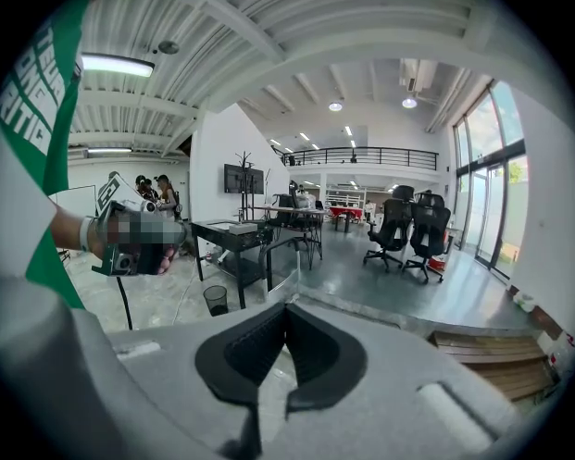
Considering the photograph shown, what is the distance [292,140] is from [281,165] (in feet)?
11.587

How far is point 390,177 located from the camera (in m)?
5.339

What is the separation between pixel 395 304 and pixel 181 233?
1.655m

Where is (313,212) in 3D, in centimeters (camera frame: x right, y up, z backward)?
(29.6, 20.2, -158.7)

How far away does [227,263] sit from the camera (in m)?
1.684

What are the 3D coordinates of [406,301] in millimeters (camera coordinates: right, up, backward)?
(1217, -716, -1082)

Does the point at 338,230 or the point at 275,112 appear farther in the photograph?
the point at 275,112

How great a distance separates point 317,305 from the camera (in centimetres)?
125.9

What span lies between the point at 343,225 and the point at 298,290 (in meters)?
4.410

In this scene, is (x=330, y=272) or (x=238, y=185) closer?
(x=330, y=272)

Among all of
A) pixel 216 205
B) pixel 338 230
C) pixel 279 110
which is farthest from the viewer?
pixel 279 110

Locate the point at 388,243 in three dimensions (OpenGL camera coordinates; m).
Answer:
(1.393, -0.181, -1.693)

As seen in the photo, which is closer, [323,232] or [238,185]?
[238,185]

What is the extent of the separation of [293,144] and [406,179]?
241.93 inches

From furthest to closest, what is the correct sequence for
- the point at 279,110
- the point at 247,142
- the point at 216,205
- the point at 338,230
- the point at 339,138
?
the point at 339,138 → the point at 279,110 → the point at 338,230 → the point at 247,142 → the point at 216,205

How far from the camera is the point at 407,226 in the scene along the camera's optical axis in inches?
63.66

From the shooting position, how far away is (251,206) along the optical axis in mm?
3611

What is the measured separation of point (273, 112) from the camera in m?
6.050

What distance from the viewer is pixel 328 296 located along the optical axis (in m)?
1.280

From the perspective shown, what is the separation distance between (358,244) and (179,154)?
239.32 inches

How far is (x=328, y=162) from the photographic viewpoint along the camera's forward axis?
21.967ft

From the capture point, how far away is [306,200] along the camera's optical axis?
12.520 feet

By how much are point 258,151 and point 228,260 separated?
354.5 cm
